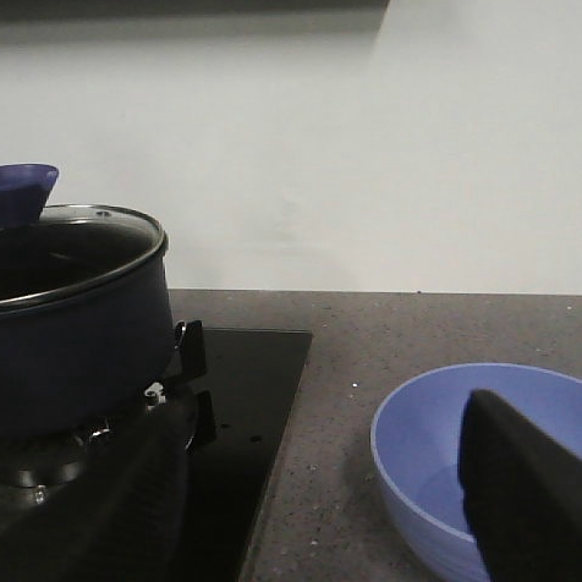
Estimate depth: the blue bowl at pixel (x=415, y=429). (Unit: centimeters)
37.9 cm, roughly.
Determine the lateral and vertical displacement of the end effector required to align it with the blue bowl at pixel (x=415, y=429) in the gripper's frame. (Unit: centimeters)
It's 5.9 cm right and 15.3 cm down.
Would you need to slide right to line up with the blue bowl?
yes
